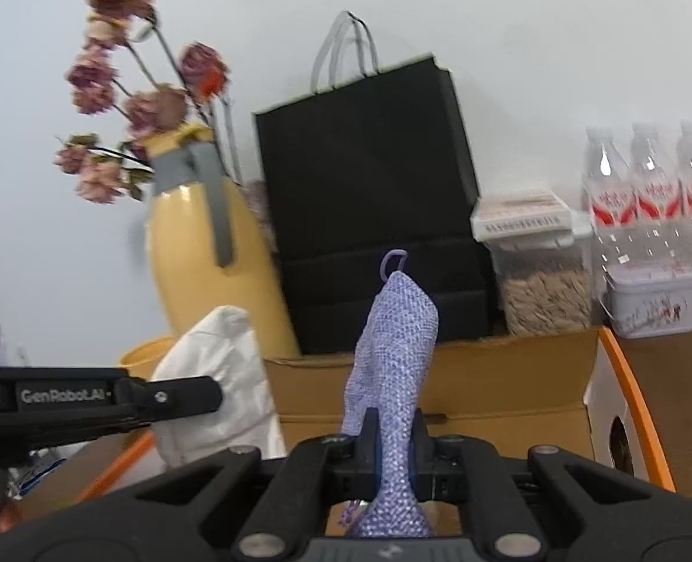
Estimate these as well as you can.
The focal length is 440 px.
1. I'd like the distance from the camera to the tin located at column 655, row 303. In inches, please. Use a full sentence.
The tin located at column 655, row 303 is at a depth of 14.2 in.
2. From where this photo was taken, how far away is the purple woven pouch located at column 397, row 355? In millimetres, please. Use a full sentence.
Along the camera's viewing axis, the purple woven pouch located at column 397, row 355 is 131 mm out.
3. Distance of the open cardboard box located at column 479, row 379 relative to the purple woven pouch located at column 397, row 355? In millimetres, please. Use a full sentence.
Measured point to point, the purple woven pouch located at column 397, row 355 and the open cardboard box located at column 479, row 379 are 216 mm apart.
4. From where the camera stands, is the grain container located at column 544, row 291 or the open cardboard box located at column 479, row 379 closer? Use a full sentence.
In the depth comparison of the grain container located at column 544, row 291 and the open cardboard box located at column 479, row 379, the closer one is the open cardboard box.
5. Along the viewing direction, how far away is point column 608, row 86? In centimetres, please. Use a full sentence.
Point column 608, row 86 appears at a camera distance of 42.7 cm.
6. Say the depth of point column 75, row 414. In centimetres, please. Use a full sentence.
From the viewpoint of this photo, point column 75, row 414 is 11.4 cm away.
